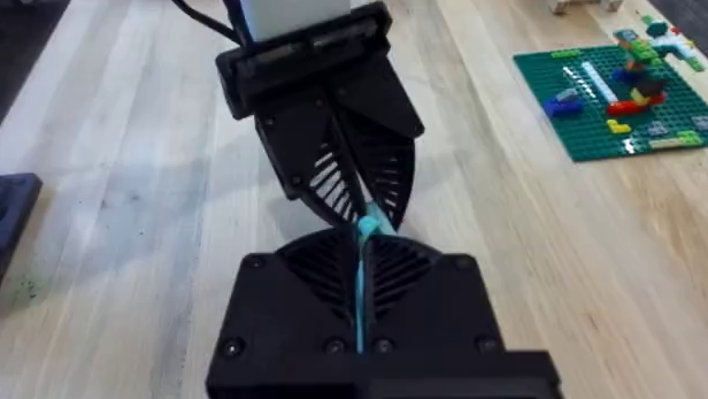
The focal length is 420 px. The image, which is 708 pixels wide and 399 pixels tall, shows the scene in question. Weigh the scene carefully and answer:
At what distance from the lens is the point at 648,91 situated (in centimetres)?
39.1

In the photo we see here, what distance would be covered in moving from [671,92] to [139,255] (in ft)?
1.717

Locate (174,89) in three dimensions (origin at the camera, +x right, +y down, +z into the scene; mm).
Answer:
(-198, -122, 462)

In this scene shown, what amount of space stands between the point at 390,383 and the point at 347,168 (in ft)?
0.542

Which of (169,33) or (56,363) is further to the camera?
(169,33)

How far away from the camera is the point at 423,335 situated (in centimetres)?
11.5

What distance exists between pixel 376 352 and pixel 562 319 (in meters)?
0.235

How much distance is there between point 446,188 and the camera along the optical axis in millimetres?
367

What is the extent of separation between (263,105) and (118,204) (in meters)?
0.216

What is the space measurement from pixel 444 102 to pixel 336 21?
228 millimetres

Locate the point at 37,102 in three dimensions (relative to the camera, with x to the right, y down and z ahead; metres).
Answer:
(-0.343, -0.105, 0.456)

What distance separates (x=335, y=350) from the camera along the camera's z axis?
11.0 cm

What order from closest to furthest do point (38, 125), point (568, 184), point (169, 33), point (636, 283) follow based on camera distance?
point (636, 283) → point (568, 184) → point (38, 125) → point (169, 33)

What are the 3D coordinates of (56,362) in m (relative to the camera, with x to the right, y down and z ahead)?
(-0.203, 0.112, 0.288)

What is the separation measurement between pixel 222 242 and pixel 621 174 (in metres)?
0.349

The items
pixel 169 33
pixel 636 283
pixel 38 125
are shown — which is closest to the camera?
pixel 636 283

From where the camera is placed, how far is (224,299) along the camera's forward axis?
31.2cm

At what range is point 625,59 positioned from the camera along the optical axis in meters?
0.459

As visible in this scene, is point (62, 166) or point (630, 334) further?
point (62, 166)

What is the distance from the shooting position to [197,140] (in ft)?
1.353

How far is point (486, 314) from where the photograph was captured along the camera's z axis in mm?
121

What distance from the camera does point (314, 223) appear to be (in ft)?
1.147

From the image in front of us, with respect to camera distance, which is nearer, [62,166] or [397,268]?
[397,268]
